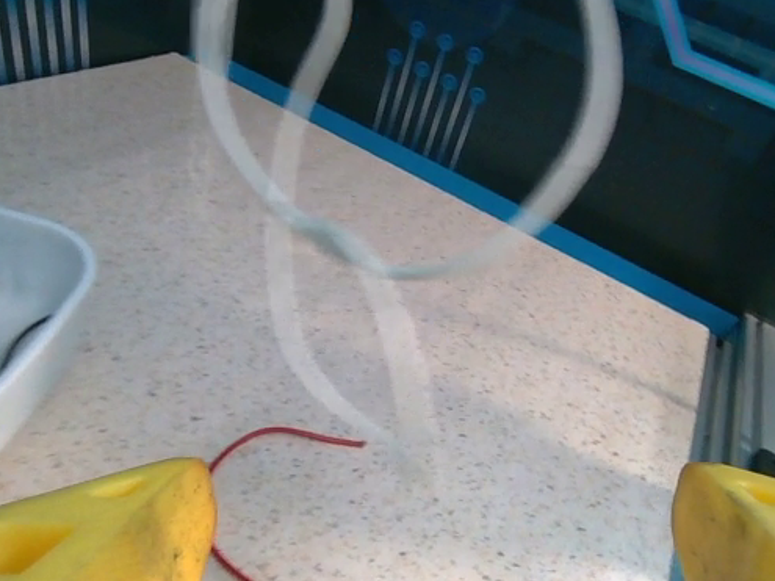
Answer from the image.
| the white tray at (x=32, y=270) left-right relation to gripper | left |
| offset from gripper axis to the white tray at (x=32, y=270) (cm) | left: 25.2; down: 9.4 |
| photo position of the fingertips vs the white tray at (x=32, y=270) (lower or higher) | lower |
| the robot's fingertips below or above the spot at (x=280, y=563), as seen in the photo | above |
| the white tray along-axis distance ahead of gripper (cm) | 25.9 |
